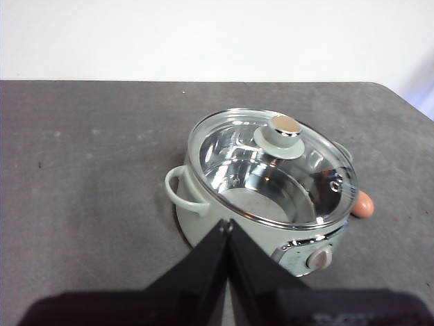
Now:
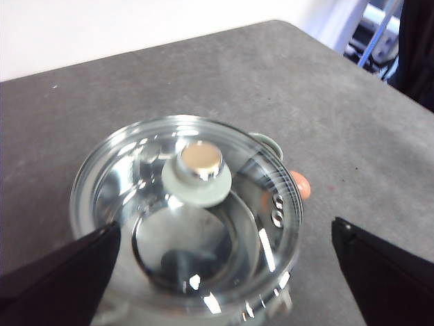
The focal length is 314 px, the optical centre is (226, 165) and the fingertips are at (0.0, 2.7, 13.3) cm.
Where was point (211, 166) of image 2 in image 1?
[291, 131]
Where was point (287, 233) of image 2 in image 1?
[341, 205]
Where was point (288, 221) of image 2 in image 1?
[344, 195]
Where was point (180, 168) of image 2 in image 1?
[269, 127]
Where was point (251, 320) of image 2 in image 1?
[295, 250]
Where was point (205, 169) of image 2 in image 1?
[287, 131]
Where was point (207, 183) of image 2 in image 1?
[285, 143]
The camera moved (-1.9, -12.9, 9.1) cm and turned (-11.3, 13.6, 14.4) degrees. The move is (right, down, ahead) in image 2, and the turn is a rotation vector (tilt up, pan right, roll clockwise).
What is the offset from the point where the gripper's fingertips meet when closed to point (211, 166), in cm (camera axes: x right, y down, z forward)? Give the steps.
Same point in image 1: (291, 131)
Lens distortion: small
Corrected for the turn = (291, 131) rotated by (11.3, -13.6, -14.4) degrees = (199, 61)
Disparity in y = 61 − 166 = -105 px
Pixels from centre = 61 − 165 = -104 px
Depth = (focal length × move down − pixels from centre × move ahead) / disparity = (314 × (-12.9) − (-104) × 9.1) / (-105) = (-4050.6 − (-946.4)) / (-105) = -3104.2 / (-105) = 29.6 cm
Right of the camera = (x − centre x) × depth / focal length = (211 − 226) × 29.6 / 314 = -1.4 cm
Down from the camera = (y − centre y) × depth / focal length = (166 − 165) × 29.6 / 314 = 0.1 cm
From the fingertips = (right, down, depth) − fingertips = (-1.4, 0.1, 29.6) − (0.0, 2.7, 13.3) = (-1.4, -2.6, 16.3) cm
Between the fingers? no
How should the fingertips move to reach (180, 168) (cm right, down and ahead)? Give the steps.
Same point in image 1: (269, 127)
Lens distortion: small
Corrected for the turn = (269, 127) rotated by (11.3, -13.6, -14.4) degrees = (175, 62)
Disparity in y = 62 − 168 = -106 px
Pixels from centre = 62 − 165 = -103 px
Depth = (focal length × move down − pixels from centre × move ahead) / disparity = (314 × (-12.9) − (-103) × 9.1) / (-106) = (-4050.6 − (-937.3)) / (-106) = -3113.3 / (-106) = 29.4 cm
Right of the camera = (x − centre x) × depth / focal length = (180 − 226) × 29.4 / 314 = -4.3 cm
Down from the camera = (y − centre y) × depth / focal length = (168 − 165) × 29.4 / 314 = 0.3 cm
From the fingertips = (right, down, depth) − fingertips = (-4.3, 0.3, 29.4) − (0.0, 2.7, 13.3) = (-4.3, -2.4, 16.1) cm
Between the fingers? no
